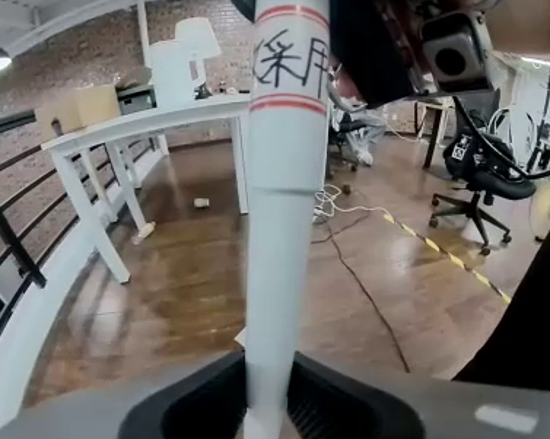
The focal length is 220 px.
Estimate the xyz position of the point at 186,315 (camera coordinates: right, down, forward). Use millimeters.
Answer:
(-382, 412, 848)

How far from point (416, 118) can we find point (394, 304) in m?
2.37

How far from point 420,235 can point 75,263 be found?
7.244ft

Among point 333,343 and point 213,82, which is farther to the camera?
point 213,82

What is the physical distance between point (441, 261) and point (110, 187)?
2.74 metres

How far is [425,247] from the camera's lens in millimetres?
1186

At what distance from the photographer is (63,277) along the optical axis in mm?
942

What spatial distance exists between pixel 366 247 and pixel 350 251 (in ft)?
0.37

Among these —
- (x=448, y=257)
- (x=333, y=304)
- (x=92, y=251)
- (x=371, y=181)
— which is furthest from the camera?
(x=371, y=181)

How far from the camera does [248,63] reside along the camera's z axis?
3.08 meters

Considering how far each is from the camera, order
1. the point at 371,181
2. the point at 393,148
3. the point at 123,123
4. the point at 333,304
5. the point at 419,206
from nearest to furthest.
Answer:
the point at 123,123 → the point at 333,304 → the point at 419,206 → the point at 371,181 → the point at 393,148

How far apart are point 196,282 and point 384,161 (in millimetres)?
2539

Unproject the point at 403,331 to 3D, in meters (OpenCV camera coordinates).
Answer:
(0.518, 0.437, 0.749)

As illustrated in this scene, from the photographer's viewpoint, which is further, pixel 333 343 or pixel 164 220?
pixel 164 220

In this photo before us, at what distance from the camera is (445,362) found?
610 mm

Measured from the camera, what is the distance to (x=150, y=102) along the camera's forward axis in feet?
2.64

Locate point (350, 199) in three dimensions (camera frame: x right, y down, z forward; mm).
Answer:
(602, -167, 1719)

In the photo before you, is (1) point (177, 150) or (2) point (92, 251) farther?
(1) point (177, 150)

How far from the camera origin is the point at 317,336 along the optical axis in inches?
29.94

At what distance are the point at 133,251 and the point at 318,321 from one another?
1176mm

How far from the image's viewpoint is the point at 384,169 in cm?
230.0

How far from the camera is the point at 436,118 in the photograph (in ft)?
6.99

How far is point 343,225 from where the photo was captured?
1404 mm
